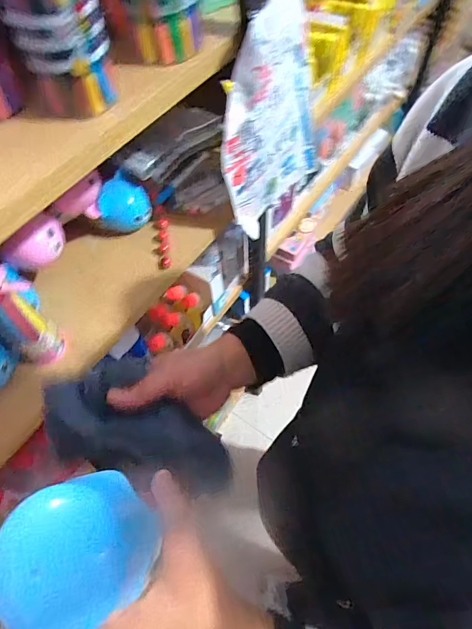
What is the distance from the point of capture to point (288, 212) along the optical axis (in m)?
0.927

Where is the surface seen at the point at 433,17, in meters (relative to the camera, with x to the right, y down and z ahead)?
(0.538, -0.813, 1.058)

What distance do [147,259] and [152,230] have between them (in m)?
0.049

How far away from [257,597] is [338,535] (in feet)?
0.270

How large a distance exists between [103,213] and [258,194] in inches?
9.40

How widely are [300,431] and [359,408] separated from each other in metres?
0.059

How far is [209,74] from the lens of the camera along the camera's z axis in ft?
1.429

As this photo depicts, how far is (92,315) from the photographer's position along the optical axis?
55.0cm

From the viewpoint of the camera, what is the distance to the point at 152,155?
21.90 inches

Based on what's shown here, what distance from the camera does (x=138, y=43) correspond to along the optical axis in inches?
17.22

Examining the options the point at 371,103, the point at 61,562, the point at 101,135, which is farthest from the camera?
the point at 371,103

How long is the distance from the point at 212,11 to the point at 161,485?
514 mm

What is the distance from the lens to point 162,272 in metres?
0.584

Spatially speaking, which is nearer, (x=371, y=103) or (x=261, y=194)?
(x=261, y=194)

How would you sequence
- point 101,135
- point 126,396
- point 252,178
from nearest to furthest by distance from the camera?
1. point 126,396
2. point 101,135
3. point 252,178

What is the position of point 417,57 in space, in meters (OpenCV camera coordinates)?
(0.517, -0.734, 1.103)

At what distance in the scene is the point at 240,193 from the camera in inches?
21.92

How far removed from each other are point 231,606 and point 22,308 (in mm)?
363

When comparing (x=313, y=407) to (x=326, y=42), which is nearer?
(x=313, y=407)

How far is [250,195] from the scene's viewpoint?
23.11 inches

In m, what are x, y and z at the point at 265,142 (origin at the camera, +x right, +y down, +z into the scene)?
(0.041, -0.242, 0.541)

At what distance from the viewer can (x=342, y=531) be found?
1.088 ft

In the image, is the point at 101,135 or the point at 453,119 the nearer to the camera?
the point at 453,119
